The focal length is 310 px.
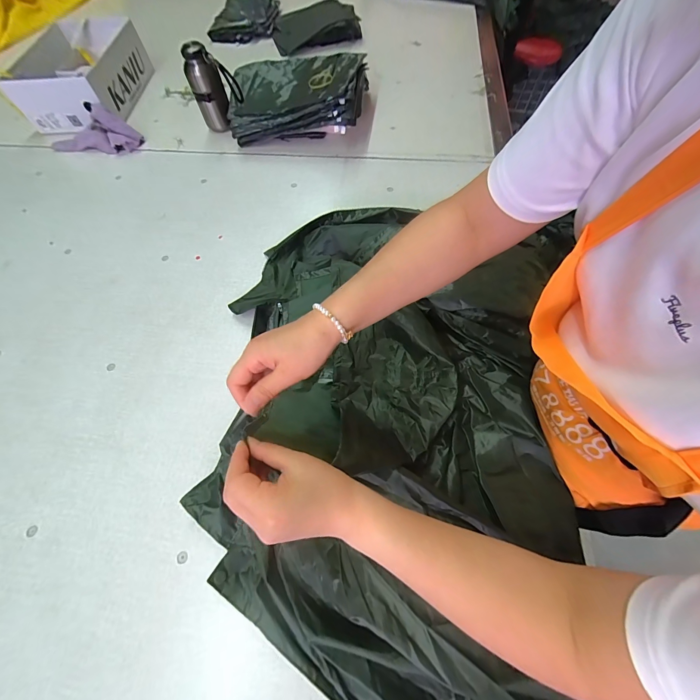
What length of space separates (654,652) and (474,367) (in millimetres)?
353

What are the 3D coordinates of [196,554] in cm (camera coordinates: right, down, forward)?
(-20.1, 26.7, 40.3)

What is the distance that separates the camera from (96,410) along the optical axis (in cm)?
49.8

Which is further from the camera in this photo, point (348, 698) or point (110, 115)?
point (110, 115)

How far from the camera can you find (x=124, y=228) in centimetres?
67.3

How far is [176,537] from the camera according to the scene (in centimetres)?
41.4

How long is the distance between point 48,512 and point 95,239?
0.532 m

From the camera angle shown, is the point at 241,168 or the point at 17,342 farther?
the point at 241,168

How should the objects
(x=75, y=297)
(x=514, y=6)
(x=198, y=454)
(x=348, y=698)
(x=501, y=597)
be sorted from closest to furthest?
1. (x=501, y=597)
2. (x=348, y=698)
3. (x=198, y=454)
4. (x=75, y=297)
5. (x=514, y=6)

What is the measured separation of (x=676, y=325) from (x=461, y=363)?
32.5 centimetres

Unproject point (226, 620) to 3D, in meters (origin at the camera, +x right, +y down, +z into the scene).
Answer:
(-0.150, 0.327, 0.373)

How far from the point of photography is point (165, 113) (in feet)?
2.810

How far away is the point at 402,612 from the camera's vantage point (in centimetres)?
31.8

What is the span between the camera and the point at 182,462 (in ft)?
1.499

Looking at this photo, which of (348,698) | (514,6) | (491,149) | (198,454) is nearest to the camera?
(348,698)

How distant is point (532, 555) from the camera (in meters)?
0.264

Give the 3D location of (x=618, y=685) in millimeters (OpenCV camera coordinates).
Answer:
(168, 210, 193)

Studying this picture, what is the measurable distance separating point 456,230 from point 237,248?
0.472m

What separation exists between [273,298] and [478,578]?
0.493m

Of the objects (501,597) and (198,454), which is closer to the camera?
(501,597)

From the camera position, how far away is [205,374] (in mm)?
516

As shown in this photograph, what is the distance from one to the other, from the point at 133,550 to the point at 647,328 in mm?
593

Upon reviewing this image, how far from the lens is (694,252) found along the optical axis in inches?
6.21
